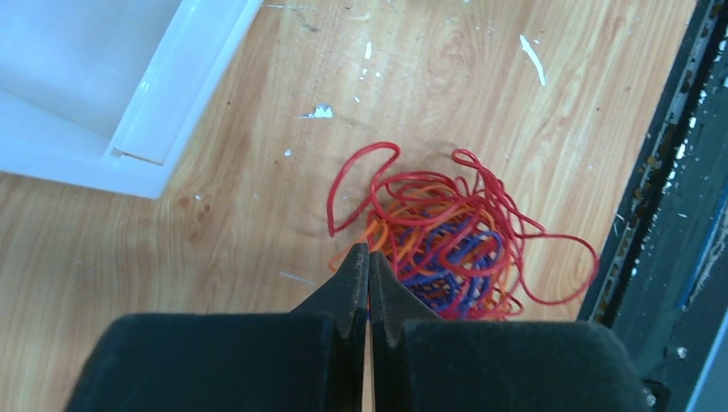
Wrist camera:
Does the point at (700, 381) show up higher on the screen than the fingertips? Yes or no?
No
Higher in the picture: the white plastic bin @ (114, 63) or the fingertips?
The white plastic bin @ (114, 63)
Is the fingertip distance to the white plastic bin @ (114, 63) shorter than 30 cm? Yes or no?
Yes
